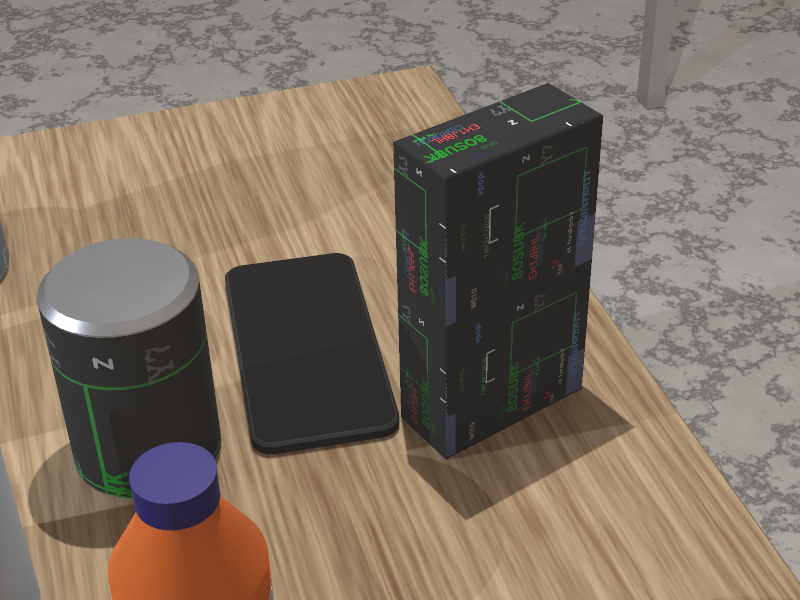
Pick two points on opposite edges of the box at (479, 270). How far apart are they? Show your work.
Real span ≈ 9.9 cm
Endpoints: (397, 273), (590, 268)
Span in pixels = sqrt((590 - 397)^2 + (273 - 268)^2) = 193 px
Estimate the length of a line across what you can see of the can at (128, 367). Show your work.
Real span ≈ 7.2 cm
Endpoints: (56, 384), (208, 349)
Span in pixels = sqrt((208 - 56)^2 + (384 - 349)^2) = 156 px
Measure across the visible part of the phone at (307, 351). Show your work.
Real span ≈ 7.6 cm
Endpoints: (238, 363), (376, 340)
Span in pixels = sqrt((376 - 238)^2 + (363 - 340)^2) = 140 px
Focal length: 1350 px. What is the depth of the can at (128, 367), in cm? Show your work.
Depth = focal length * real span / span in pixels = 1350 * 7.2 / 156 = 62.3 cm
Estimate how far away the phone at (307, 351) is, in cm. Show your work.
Depth = focal length * real span / span in pixels = 1350 * 7.6 / 140 = 73.3 cm
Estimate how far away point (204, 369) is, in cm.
64.4
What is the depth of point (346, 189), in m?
0.88
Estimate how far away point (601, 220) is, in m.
2.08
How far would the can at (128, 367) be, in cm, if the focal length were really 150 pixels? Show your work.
Depth = focal length * real span / span in pixels = 150 * 7.2 / 156 = 6.9 cm
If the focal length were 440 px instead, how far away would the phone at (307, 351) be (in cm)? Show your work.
Depth = focal length * real span / span in pixels = 440 * 7.6 / 140 = 23.9 cm
